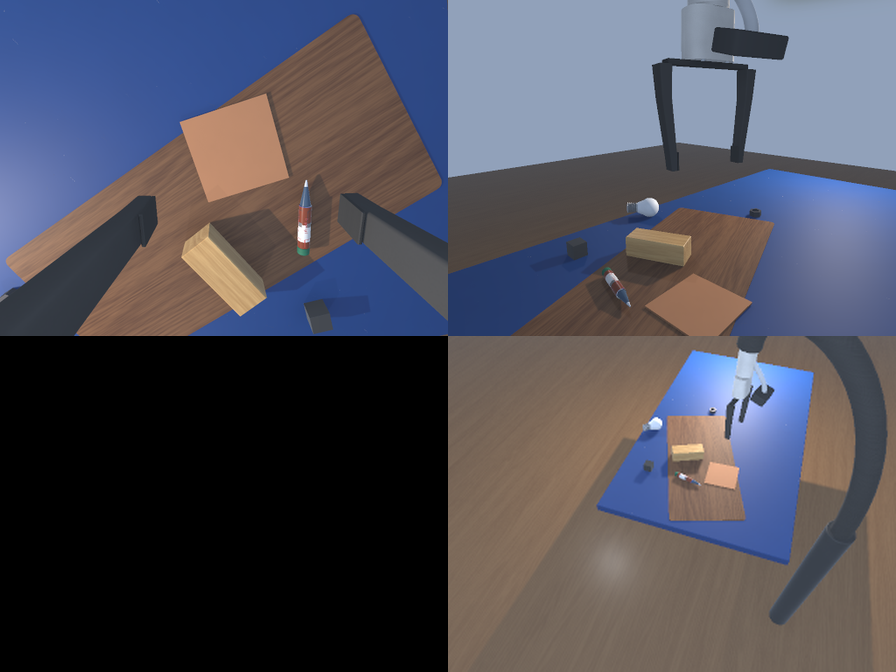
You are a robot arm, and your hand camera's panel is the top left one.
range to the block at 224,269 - 327 millimetres
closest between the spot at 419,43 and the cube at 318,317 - the spot at 419,43
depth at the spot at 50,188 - 341 millimetres
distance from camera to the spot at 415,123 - 327 millimetres
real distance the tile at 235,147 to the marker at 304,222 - 130 millimetres
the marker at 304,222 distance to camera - 339 millimetres
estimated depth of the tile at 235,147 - 327 millimetres
